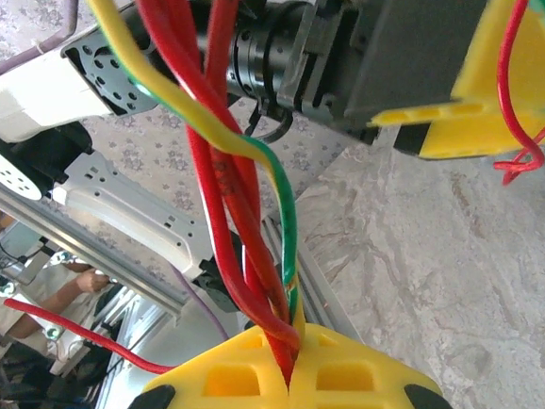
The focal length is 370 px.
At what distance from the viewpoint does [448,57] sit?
0.368 feet

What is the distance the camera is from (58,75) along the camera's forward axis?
0.277 meters

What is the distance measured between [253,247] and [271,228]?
713 mm

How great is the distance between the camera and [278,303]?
0.067 m

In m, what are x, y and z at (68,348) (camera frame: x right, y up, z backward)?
(-0.681, -0.481, -1.242)

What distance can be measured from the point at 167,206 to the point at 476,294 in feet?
1.157

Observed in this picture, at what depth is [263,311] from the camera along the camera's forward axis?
0.065 m

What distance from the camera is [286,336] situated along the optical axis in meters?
0.070

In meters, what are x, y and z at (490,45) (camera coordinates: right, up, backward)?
(0.065, 0.048, -0.107)

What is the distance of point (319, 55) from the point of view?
0.149 m

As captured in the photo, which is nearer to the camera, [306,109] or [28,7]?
[306,109]

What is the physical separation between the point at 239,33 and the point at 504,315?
299 millimetres

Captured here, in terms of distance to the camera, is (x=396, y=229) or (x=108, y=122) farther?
(x=108, y=122)

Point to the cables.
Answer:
(229, 180)

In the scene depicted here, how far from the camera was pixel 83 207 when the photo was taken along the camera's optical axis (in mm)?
433

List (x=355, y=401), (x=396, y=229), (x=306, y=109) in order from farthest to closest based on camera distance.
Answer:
(x=396, y=229)
(x=306, y=109)
(x=355, y=401)

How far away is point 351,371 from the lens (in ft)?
0.235

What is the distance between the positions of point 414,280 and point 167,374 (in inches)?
14.70
